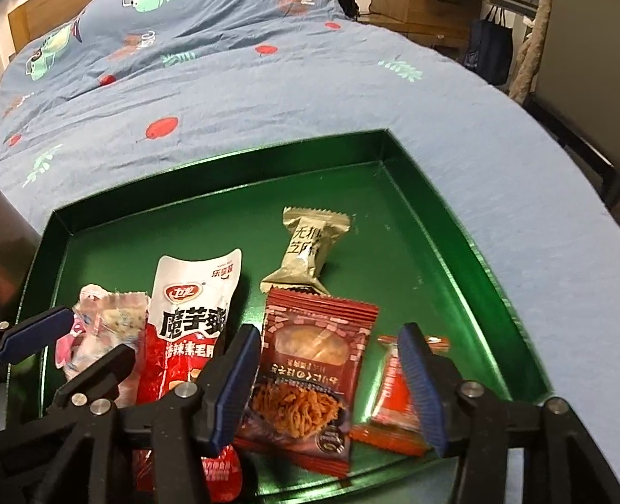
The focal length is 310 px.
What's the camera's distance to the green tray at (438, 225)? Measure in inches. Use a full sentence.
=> The green tray at (438, 225) has a depth from the camera of 7 inches.
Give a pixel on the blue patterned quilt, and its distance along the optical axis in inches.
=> (247, 65), 17 inches
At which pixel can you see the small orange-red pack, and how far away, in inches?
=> (395, 400), 5 inches
